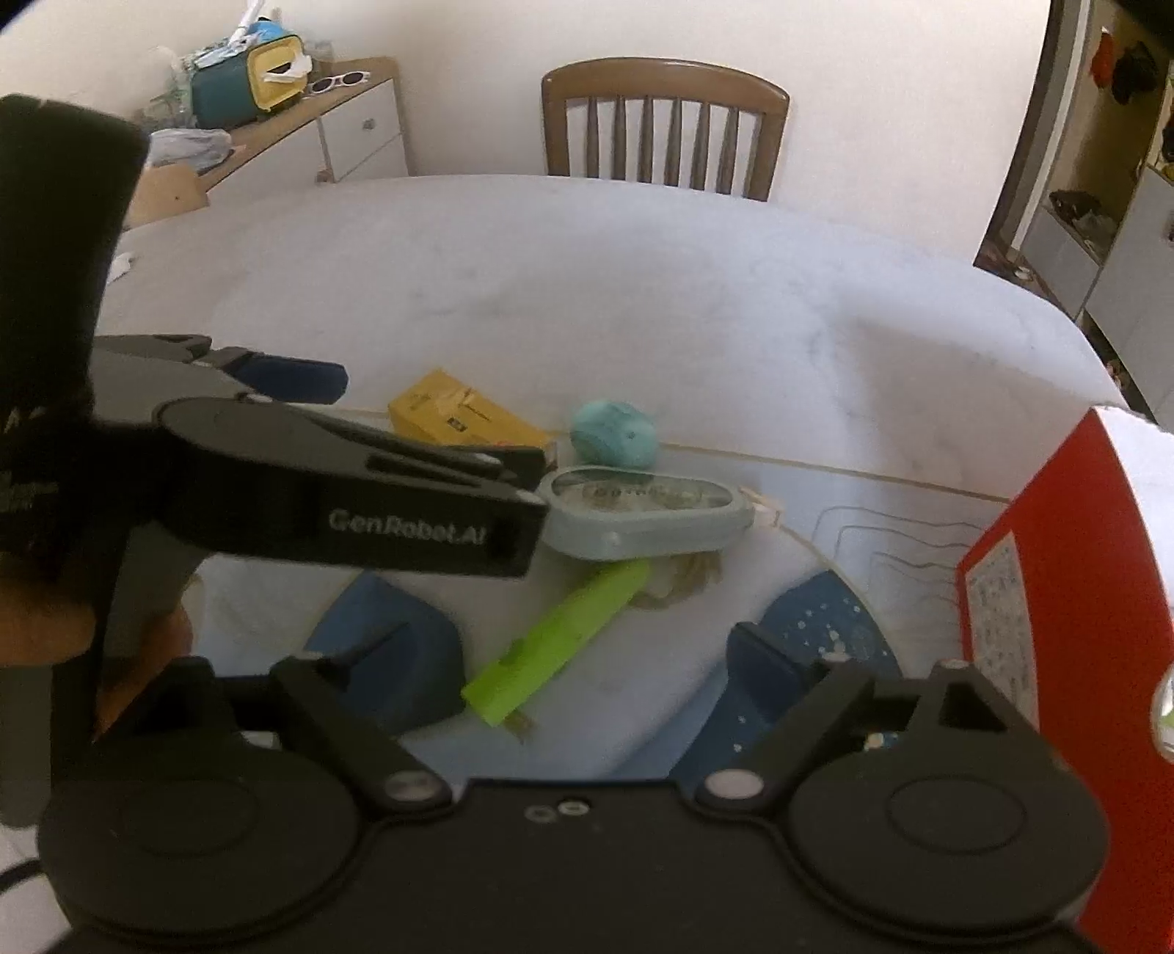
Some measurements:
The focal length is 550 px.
- If the sideboard seen at column 294, row 140 were slid straight up to the top edge of the photo, would it still be in the right half? Answer in JSON.
- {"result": "no"}
- What sign is the sideboard seen at column 294, row 140's horizontal offset from centre if rightward counts as positive, negative or positive? Answer in JSON.
- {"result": "negative"}
